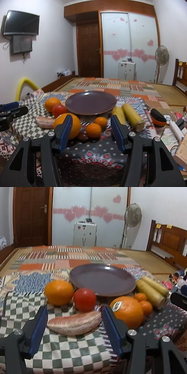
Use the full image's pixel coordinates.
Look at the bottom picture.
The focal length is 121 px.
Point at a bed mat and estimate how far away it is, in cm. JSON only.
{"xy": [75, 259], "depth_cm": 103.8}
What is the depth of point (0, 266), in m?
0.849
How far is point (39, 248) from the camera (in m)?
1.289
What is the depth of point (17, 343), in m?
0.062
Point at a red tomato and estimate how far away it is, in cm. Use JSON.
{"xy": [84, 299], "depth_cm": 22.5}
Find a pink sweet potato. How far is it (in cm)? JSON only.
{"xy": [75, 325], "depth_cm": 18.8}
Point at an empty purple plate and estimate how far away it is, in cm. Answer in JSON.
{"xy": [102, 279], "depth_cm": 35.7}
